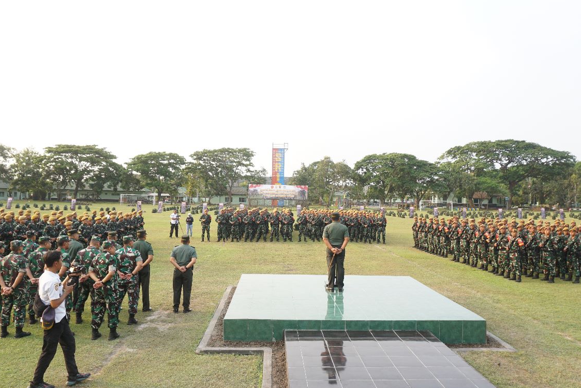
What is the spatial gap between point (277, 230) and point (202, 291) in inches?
422

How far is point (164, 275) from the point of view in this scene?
10547 mm

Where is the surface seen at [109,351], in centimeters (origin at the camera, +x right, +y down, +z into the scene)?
(-257, 224, 542)

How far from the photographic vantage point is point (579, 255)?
37.0 feet

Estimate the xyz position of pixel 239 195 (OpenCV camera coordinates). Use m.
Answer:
(-9.32, 0.18, 69.44)

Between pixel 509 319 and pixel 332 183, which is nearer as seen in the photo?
pixel 509 319

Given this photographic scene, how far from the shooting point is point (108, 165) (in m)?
58.7

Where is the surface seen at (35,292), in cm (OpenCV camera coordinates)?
(-428, 165, 639)

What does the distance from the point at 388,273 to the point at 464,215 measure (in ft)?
94.8

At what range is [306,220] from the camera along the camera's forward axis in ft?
63.4

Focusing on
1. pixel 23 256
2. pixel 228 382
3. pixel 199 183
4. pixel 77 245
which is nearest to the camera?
pixel 228 382

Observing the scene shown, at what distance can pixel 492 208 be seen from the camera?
213 ft

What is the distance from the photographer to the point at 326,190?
59.1 m

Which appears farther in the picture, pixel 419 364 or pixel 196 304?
pixel 196 304

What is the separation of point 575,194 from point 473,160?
17.2 metres

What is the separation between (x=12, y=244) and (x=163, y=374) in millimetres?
3323

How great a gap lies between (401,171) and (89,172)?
154ft

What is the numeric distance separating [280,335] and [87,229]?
8827 mm

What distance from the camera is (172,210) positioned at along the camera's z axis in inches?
1750

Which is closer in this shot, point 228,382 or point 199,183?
point 228,382

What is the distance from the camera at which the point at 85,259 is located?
6.14 metres

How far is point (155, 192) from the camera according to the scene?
6093 cm

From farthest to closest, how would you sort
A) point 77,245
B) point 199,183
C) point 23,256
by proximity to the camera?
point 199,183
point 77,245
point 23,256
